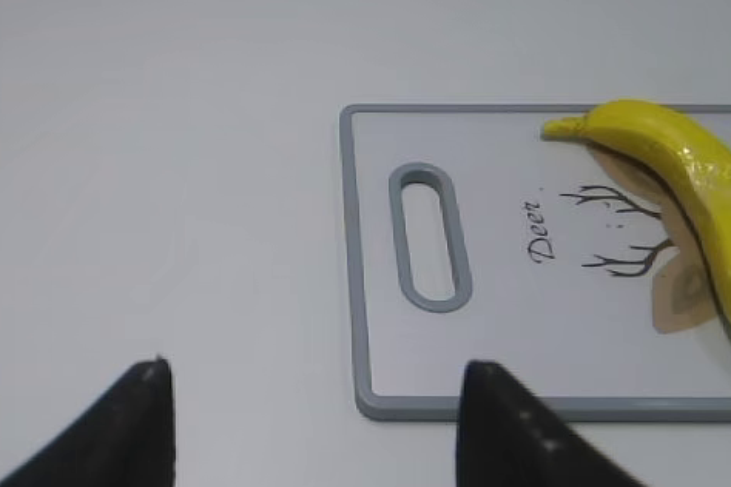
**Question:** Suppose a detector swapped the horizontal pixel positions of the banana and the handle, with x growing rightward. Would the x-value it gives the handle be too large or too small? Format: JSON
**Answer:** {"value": "too large"}

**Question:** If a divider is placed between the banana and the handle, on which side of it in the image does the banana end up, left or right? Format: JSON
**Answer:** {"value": "right"}

